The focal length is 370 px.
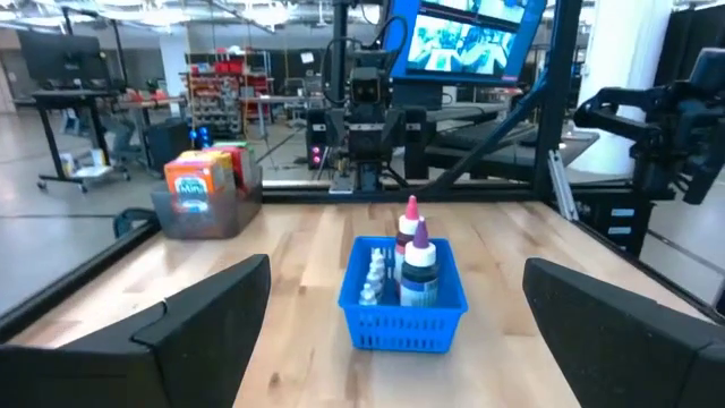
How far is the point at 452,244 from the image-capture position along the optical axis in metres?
0.462

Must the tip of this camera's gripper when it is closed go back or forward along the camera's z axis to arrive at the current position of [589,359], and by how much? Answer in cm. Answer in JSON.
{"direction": "back", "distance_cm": 2.9}

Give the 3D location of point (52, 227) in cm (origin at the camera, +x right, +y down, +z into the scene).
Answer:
(-209.0, 13.3, 242.0)

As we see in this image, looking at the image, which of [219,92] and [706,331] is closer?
[706,331]

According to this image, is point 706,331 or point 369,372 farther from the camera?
point 369,372

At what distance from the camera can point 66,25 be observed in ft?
10.290

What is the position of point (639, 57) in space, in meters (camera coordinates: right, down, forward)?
(1.575, -0.863, 2.087)

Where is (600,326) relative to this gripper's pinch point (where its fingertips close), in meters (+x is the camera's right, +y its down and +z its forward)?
(0.040, 0.006, -0.032)

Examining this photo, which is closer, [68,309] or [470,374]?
[470,374]

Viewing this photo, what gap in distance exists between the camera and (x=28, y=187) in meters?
3.089

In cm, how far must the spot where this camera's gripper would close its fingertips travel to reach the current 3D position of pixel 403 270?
22.4

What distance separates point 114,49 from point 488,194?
4.302 meters

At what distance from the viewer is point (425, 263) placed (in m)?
0.319

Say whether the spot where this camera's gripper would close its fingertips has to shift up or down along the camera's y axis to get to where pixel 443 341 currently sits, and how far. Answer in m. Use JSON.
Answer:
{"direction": "down", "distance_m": 0.089}

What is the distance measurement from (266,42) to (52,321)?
382.1 centimetres

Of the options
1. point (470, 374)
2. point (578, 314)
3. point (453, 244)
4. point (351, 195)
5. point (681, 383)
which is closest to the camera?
point (681, 383)

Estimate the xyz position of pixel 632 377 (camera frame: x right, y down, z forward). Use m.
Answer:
(0.051, 0.033, 0.069)

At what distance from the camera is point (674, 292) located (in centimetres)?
36.8

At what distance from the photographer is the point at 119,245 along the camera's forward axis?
0.457 meters

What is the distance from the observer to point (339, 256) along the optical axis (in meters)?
0.440

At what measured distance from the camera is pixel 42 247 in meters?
2.169

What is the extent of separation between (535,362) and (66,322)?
0.416 m

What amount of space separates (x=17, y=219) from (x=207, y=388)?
3.437 meters

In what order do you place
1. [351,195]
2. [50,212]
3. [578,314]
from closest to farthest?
[578,314]
[351,195]
[50,212]

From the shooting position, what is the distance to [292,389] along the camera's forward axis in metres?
0.270

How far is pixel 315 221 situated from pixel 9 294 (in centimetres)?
211.4

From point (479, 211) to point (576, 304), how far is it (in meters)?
0.483
